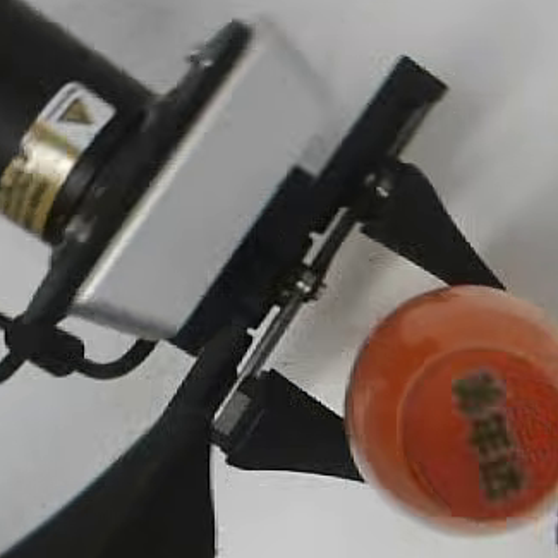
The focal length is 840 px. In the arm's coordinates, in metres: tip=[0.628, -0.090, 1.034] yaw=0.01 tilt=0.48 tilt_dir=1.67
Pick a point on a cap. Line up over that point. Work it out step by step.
Cap: pixel (479, 411)
Going straight down, the gripper lands at: (397, 443)
Error right in the image ≈ 0.014 m
Error up in the image ≈ 0.006 m
Image right, in the arm's axes = (cos(yaw), sin(yaw)) = (cos(0.01), sin(0.01)) = (1.000, 0.010)
Image up, in the arm's axes = (-sin(yaw), cos(yaw)) = (-0.010, 1.000)
Move = error right × image right + error up × image up = 0.014 × (1.000, 0.010) + 0.006 × (-0.010, 1.000) = (0.014, 0.006) m
New position = tip + move = (0.628, -0.090) + (0.014, 0.006) = (0.642, -0.084) m
Distance to move = √(0.014² + 0.006²) = 0.015 m
Lined up before moving (within 0.02 m)? 0.015 < 0.02, so yes
